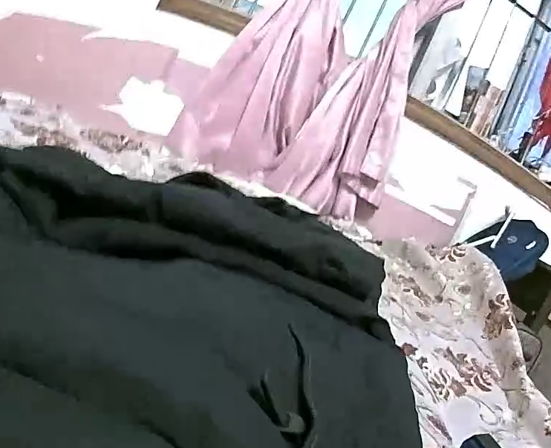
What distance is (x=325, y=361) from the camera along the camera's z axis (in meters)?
0.284

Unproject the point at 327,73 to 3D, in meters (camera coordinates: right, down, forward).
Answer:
(0.168, -0.495, 1.441)

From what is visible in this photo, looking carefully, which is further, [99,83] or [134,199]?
[99,83]

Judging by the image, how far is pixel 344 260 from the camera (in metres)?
0.438

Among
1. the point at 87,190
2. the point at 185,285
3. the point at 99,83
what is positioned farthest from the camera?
the point at 99,83

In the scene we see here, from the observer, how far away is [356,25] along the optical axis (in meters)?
1.489

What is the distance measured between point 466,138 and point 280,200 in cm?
115.7

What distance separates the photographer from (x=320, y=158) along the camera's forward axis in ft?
4.701

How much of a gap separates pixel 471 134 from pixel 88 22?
4.546 feet

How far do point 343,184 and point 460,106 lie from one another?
0.582 m

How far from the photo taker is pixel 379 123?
1443mm

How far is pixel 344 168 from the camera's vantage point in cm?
139.2

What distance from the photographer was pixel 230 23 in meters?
1.424

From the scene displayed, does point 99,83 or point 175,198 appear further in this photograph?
point 99,83

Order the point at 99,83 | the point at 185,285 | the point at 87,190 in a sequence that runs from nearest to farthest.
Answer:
the point at 185,285, the point at 87,190, the point at 99,83

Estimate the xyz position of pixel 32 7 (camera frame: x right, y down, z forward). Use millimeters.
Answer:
(-843, -820, 1349)

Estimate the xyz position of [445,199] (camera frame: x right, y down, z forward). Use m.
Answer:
(0.604, -0.103, 1.567)

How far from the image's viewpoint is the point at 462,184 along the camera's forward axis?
1.564m

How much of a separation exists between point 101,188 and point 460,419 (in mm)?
505

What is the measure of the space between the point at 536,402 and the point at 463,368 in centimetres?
16.6

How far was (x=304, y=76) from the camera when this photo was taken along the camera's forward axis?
140.6 cm

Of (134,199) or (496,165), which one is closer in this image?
(134,199)

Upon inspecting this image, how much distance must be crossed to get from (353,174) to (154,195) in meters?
1.053
